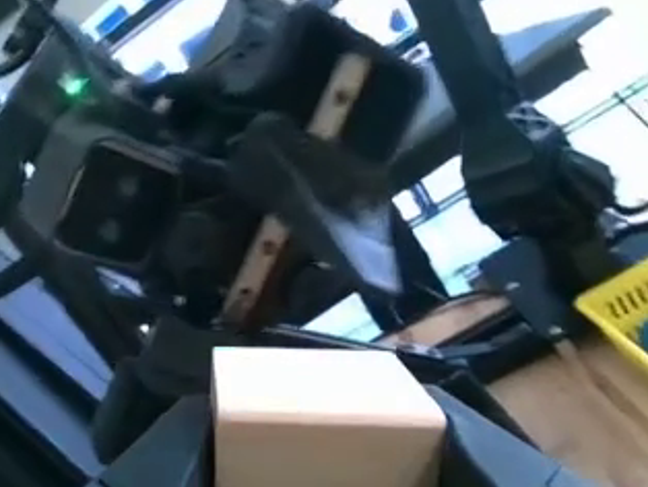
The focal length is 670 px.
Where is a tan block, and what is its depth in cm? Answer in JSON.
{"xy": [318, 475], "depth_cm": 9.0}
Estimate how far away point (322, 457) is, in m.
0.089
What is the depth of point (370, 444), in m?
0.089
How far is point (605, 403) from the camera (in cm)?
46.9
